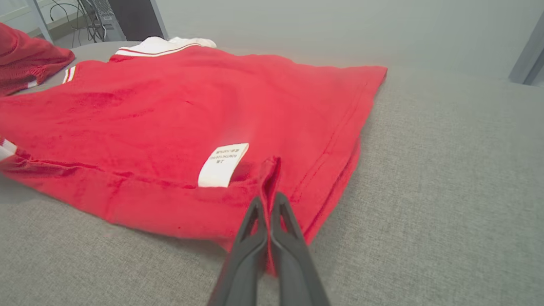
[INFO] depth at point column 10, row 76 (centimetres): 38
[INFO] straight-line distance point column 10, row 76 to point column 326, row 176 (centimetres): 50
[INFO] point column 382, row 140 to point column 23, row 293 straight line (centimetres): 30
[INFO] depth at point column 382, row 140 (centimetres): 22
